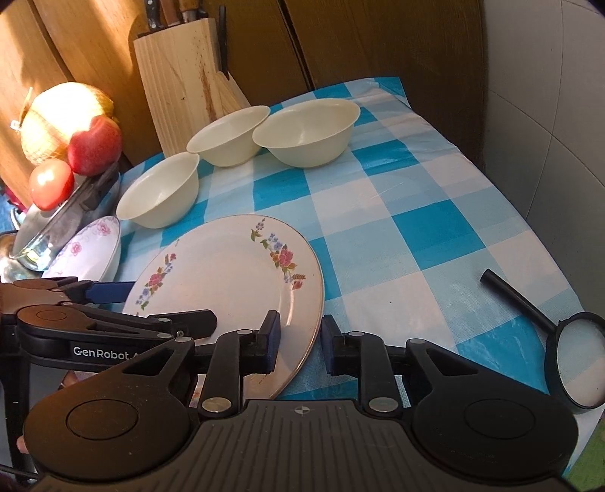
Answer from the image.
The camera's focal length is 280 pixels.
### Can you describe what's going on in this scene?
A robot gripper is at a plate with a floral pattern on a table covered with a checked cloth. Pale bowls and a block holding knives stand towards the back, with round red and yellow items in a metal bowl on the left. A black-handled magnifying glass lies on the right.

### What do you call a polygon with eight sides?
A polygon with eight sides is called an octagon.

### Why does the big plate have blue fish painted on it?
The big plate is actually decorated with flowers, not blue fish.

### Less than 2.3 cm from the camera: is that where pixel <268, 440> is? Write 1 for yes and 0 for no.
0

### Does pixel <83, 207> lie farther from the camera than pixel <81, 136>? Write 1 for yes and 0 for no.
1

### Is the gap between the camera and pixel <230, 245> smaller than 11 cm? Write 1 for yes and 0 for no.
0

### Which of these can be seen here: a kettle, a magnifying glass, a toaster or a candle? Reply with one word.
Magnifying glass

